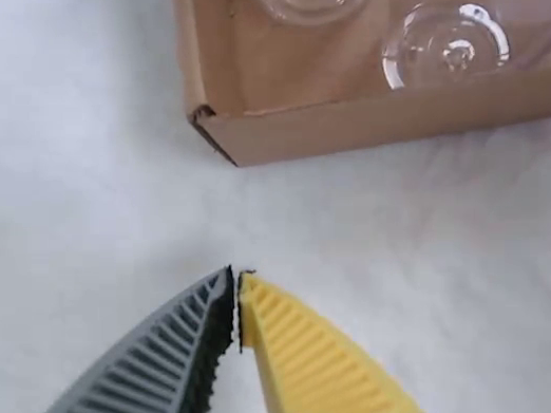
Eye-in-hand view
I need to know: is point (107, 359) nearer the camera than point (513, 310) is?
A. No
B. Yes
B
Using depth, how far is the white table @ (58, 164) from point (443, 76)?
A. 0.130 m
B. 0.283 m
A
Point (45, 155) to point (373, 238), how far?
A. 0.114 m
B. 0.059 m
A
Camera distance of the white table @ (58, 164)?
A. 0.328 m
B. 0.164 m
B
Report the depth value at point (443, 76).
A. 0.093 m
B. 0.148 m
B
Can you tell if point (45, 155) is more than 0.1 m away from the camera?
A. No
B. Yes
B
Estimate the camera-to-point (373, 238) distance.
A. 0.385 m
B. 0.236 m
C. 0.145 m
C
